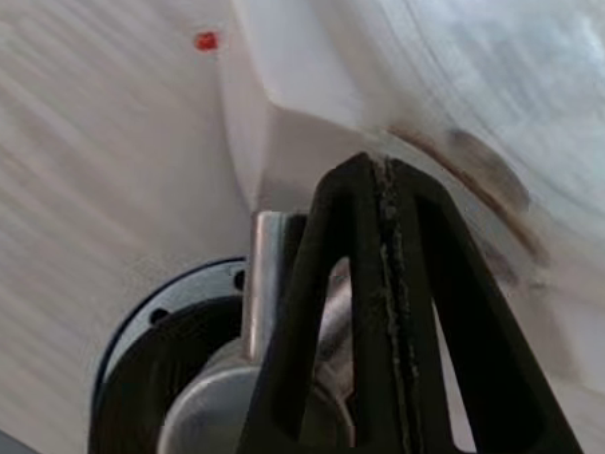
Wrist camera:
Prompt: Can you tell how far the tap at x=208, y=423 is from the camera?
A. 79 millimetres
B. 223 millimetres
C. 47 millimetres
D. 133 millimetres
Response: D

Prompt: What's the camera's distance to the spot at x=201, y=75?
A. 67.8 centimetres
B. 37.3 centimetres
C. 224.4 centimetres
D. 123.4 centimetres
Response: B

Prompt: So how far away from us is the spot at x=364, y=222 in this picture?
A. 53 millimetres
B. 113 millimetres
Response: B

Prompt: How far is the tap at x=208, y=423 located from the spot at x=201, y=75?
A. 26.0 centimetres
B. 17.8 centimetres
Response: A

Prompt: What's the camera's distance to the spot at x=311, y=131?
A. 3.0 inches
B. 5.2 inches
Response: B

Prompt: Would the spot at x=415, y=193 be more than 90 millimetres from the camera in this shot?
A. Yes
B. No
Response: A

